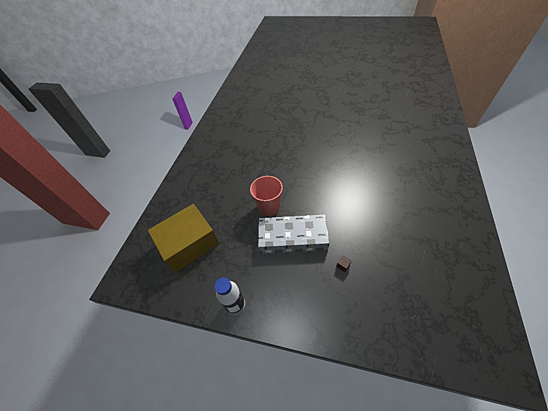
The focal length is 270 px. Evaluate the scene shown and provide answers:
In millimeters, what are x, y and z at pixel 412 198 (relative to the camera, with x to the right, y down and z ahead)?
(383, -20, 739)

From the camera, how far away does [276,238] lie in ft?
2.142

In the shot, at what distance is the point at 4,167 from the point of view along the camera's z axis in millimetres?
1251

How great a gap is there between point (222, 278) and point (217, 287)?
0.018m

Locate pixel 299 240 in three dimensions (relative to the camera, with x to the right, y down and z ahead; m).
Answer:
(0.062, 0.084, 0.646)

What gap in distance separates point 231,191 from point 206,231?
0.637 feet

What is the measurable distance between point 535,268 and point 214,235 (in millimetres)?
1603

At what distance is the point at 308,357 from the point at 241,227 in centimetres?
79.0

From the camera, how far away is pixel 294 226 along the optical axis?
0.670 meters

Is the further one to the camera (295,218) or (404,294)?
(295,218)

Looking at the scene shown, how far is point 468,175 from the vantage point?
0.773 m

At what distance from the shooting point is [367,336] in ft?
1.792

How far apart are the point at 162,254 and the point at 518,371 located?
2.452 feet

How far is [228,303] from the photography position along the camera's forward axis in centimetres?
52.0

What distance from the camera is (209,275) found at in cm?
65.0

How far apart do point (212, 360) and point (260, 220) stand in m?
0.859

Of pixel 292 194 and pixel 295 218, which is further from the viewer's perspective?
pixel 292 194

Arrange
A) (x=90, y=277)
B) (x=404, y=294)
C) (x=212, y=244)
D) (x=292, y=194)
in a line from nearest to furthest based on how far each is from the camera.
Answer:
(x=404, y=294) < (x=212, y=244) < (x=292, y=194) < (x=90, y=277)

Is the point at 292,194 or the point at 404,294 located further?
the point at 292,194

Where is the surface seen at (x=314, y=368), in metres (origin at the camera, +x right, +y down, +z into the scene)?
(0.172, 0.698, 1.143)

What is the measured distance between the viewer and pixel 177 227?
2.154 ft

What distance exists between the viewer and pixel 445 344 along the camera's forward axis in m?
0.527

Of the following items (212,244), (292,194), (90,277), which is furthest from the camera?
(90,277)
